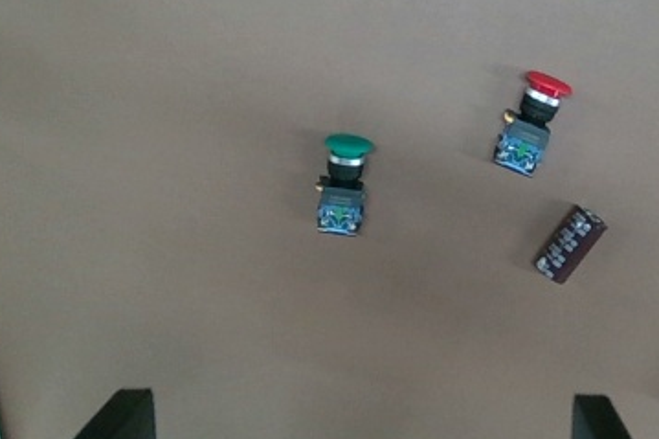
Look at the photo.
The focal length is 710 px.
To reach the red button seen at <535, 123>, the hand has to go right.
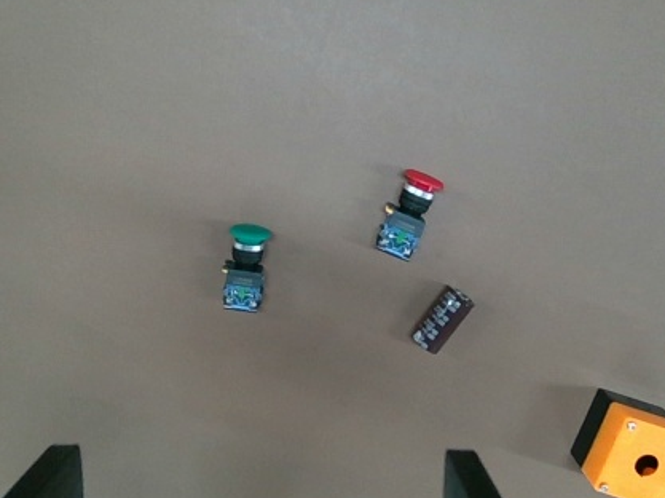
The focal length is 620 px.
To reach the green button seen at <246, 267>, the hand has to go left.
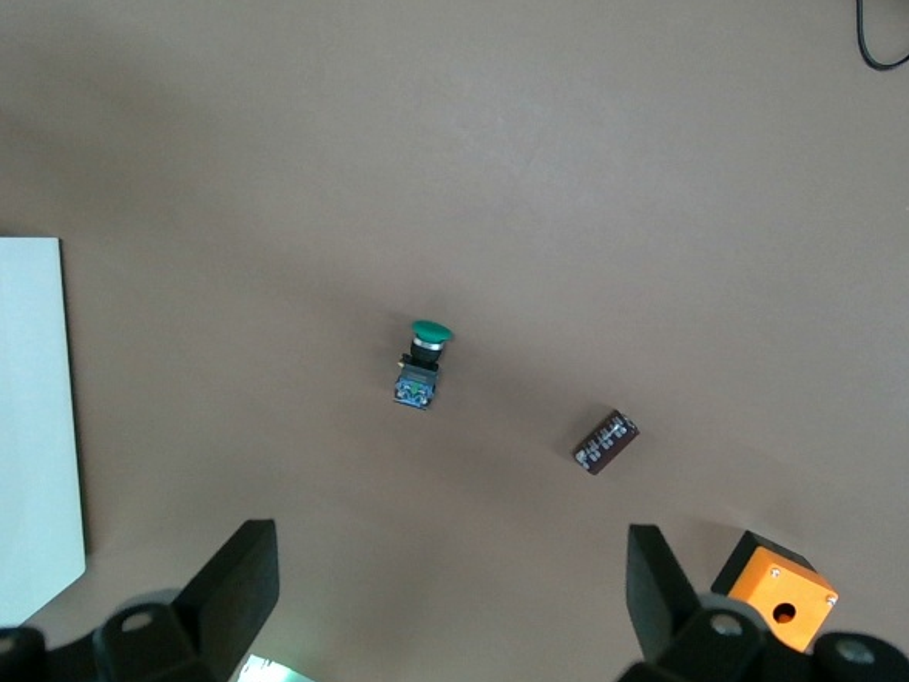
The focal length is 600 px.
To reach the green-capped button, the hand has to go left.
